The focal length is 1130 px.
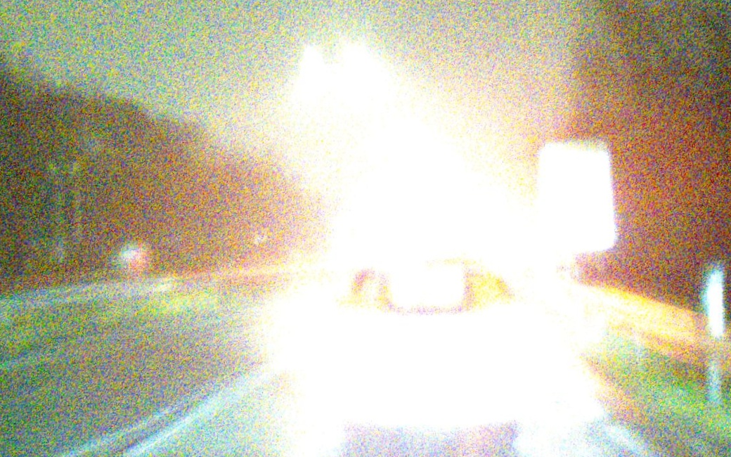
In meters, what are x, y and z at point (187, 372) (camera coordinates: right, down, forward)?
(-2.27, 1.75, 14.44)

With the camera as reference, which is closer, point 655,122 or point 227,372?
point 227,372

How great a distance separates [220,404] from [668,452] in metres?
4.58

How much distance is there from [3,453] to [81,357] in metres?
8.71

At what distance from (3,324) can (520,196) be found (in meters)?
24.4

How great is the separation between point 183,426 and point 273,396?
7.13 ft

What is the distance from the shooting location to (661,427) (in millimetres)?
10254

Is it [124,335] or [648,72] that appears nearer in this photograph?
[124,335]

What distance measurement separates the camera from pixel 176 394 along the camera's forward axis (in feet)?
39.8

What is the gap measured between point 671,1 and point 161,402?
3127 centimetres

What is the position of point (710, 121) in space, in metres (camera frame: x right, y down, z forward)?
(11.87, -3.52, 39.13)

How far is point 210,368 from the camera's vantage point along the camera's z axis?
1489 cm

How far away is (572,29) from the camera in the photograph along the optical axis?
3966 cm

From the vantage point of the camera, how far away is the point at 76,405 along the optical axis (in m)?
11.8

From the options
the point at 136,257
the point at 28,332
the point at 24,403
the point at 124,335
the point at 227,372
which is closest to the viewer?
the point at 24,403

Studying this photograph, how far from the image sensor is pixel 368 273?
8348mm

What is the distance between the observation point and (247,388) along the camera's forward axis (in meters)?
12.9

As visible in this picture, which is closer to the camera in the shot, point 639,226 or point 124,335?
point 124,335

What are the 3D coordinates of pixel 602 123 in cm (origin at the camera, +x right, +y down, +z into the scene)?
(832, -351, 3982)

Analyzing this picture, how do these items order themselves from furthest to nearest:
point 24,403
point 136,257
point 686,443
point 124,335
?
1. point 136,257
2. point 124,335
3. point 24,403
4. point 686,443

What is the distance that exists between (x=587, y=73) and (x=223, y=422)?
3134cm

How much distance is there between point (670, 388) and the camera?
40.9ft

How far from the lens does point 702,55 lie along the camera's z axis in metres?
39.1
